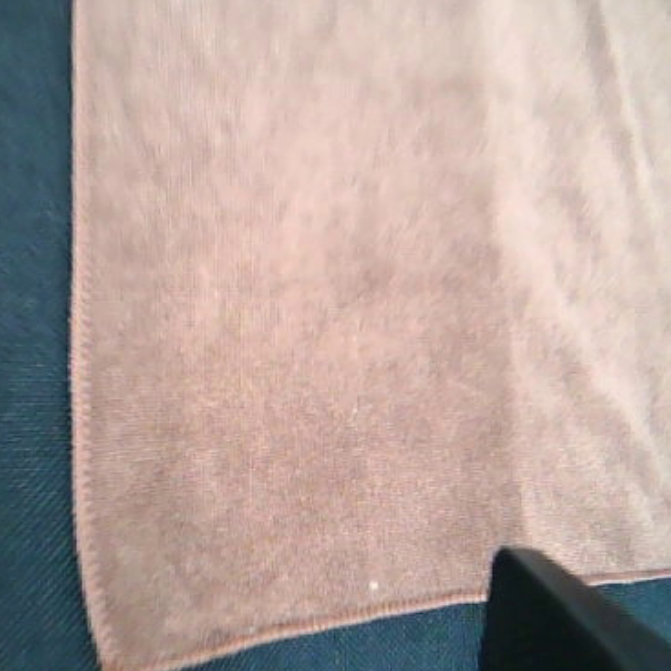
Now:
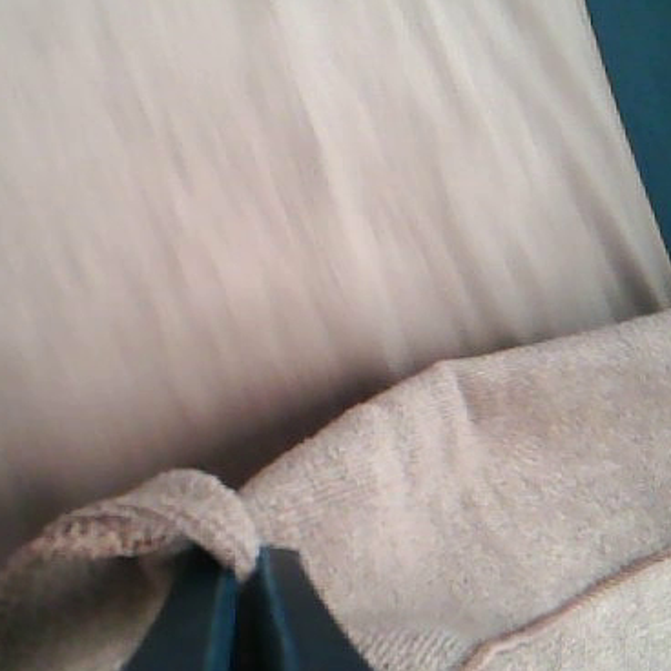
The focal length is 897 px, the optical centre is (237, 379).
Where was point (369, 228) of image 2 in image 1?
out of view
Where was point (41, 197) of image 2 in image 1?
out of view
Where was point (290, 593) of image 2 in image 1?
on the gripper
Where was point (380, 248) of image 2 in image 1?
out of view
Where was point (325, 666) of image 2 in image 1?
on the gripper
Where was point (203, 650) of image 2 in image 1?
on the gripper
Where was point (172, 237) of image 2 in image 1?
out of view
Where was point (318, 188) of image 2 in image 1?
out of view
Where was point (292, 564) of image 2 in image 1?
on the gripper
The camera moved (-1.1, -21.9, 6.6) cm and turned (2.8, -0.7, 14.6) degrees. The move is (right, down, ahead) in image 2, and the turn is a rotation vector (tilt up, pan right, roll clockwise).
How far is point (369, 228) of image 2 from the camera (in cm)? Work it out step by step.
Same point in image 1: out of view, so can't triangulate
Estimated depth ≈ 29.1 cm
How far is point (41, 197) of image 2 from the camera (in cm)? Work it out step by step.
Same point in image 1: out of view, so can't triangulate
Estimated depth ≈ 23.6 cm
